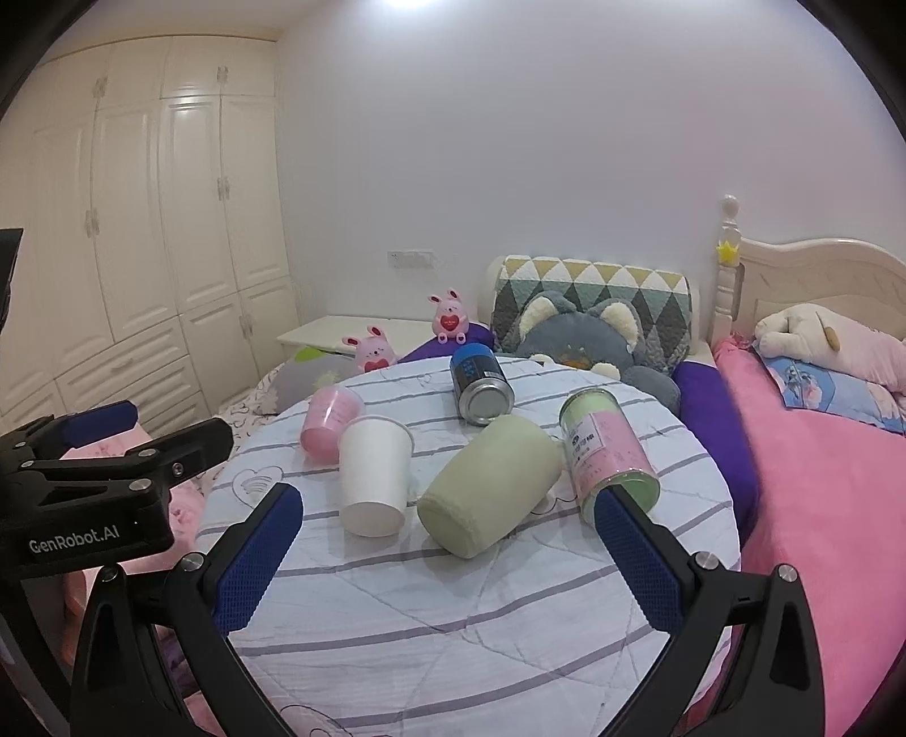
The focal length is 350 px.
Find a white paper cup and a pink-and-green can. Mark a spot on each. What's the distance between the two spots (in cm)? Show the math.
White paper cup: pixel (376, 473), depth ≈ 26.2 cm
Pink-and-green can: pixel (609, 448), depth ≈ 25.1 cm
Gap across the image ≈ 18.3 cm
Depth gap = 26.2 − 25.1 = 1.1 cm
Total distance = √(gap across the image² + depth gap²) = √(18.3² + 1.1²) = 18.3 cm
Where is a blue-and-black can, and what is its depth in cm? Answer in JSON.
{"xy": [479, 383], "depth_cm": 38.4}
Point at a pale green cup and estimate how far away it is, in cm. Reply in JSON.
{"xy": [488, 491], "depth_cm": 23.3}
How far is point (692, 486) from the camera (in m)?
0.270
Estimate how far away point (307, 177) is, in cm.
157.6
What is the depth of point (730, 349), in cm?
86.5
